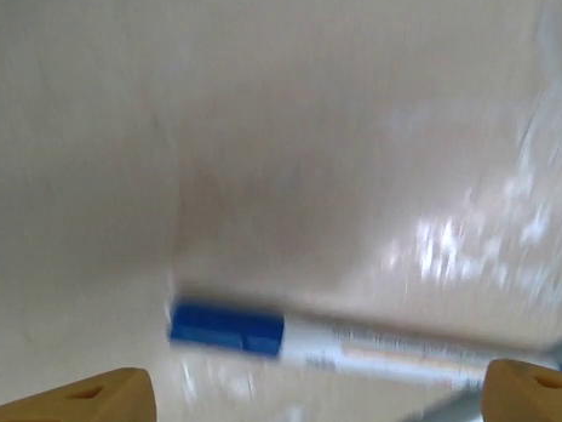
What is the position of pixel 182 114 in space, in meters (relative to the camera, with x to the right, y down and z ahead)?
(-0.029, -0.028, 0.141)

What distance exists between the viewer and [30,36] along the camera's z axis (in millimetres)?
135

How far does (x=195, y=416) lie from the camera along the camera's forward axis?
15.8 cm

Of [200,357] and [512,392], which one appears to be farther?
[200,357]

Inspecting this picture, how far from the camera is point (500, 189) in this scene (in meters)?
0.153

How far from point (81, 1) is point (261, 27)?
0.050 meters

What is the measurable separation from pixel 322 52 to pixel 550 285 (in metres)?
0.113

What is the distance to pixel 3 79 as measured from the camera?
13.6 cm

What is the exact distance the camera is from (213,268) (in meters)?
0.150

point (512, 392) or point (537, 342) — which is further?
point (537, 342)

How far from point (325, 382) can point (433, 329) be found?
41 millimetres

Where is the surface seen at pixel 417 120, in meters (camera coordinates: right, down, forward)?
(0.043, -0.029, 0.147)

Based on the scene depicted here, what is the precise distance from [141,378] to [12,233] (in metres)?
0.078

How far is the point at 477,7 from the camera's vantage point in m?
0.143

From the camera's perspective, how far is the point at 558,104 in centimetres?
15.0

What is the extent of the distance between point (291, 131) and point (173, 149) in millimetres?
36

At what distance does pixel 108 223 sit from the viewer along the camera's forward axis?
0.476ft

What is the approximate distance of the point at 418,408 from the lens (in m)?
0.165

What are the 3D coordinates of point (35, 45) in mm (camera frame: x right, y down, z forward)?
(-68, -46, 135)

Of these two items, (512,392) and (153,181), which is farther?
(153,181)

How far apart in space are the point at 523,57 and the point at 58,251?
0.516 ft
